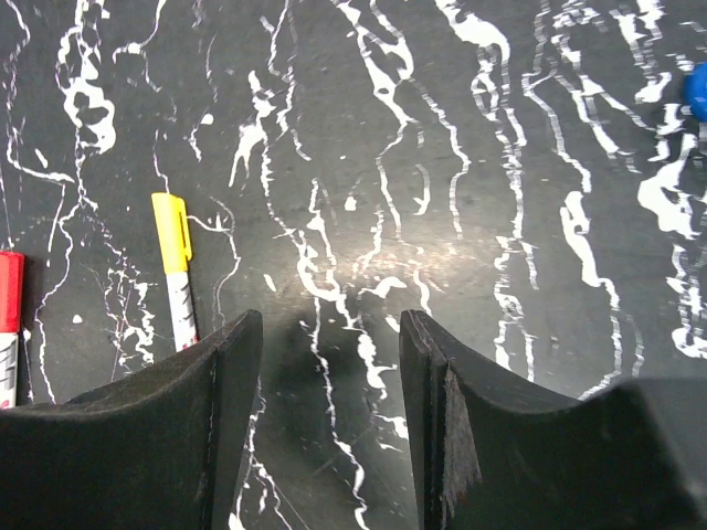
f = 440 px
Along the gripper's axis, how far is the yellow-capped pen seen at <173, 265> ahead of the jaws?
60 millimetres
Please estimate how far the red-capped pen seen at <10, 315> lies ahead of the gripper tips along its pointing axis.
39 millimetres
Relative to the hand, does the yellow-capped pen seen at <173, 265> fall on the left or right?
left
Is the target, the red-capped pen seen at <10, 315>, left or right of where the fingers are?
left
